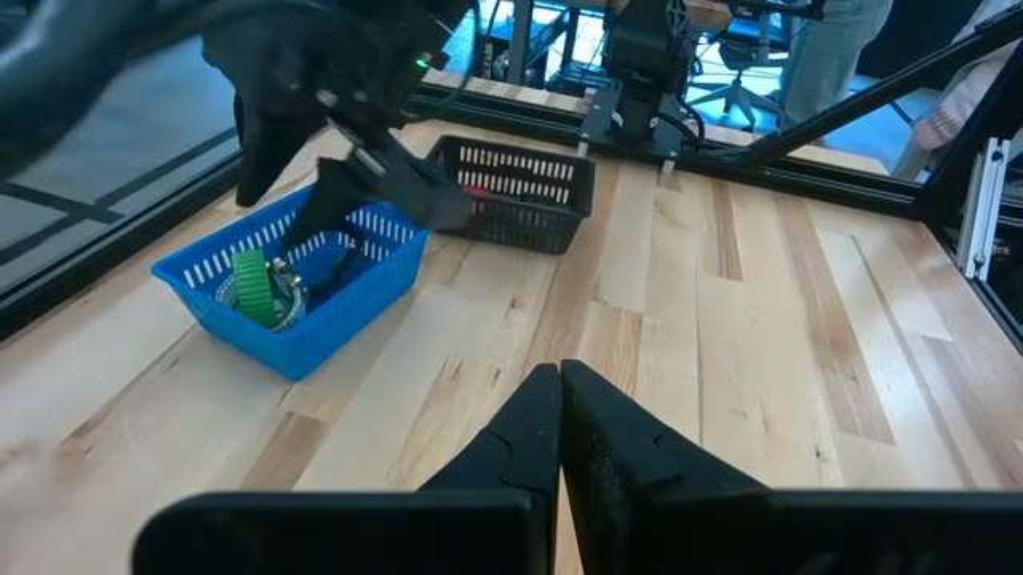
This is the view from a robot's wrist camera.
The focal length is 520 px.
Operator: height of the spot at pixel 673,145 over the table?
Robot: roughly 24 mm
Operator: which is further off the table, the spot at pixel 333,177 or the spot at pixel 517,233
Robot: the spot at pixel 333,177
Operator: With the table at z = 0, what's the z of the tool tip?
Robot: roughly 187 mm
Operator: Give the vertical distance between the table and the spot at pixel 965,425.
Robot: roughly 0 mm
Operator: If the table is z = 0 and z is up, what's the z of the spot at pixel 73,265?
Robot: roughly 16 mm
